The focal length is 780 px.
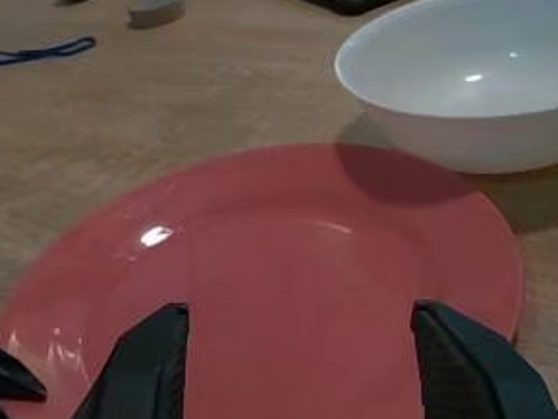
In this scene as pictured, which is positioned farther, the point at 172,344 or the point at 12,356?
the point at 12,356

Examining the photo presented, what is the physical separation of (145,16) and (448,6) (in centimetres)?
33.0

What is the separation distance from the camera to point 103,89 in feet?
1.88

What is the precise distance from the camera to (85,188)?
0.44m

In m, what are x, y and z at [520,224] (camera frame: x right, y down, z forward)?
(0.098, 0.006, 0.331)

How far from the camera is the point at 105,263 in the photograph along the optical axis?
13.89 inches

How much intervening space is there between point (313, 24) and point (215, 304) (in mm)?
334

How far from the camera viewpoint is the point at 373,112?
1.174ft

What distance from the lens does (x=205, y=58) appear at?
22.94 inches

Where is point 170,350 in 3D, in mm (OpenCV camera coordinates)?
(-13, 16, 90)

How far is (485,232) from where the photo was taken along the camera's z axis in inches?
12.31

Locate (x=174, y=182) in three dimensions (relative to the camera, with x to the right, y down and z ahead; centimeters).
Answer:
(-5.4, -1.4, 38.9)

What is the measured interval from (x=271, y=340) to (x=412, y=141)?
0.390 feet

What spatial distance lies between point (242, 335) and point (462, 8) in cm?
22.7

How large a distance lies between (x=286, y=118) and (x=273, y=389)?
22.3 centimetres

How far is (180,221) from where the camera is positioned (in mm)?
374

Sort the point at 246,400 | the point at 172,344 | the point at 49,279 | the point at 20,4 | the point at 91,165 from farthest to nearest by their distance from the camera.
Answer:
the point at 20,4 > the point at 91,165 > the point at 49,279 > the point at 246,400 > the point at 172,344

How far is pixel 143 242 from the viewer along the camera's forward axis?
36.5 centimetres

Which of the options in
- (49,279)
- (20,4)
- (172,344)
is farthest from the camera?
(20,4)

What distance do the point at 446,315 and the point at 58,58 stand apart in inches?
24.24

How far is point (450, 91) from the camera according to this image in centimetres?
40.3

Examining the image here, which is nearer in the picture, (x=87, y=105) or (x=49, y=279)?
(x=49, y=279)

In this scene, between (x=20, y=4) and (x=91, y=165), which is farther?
(x=20, y=4)
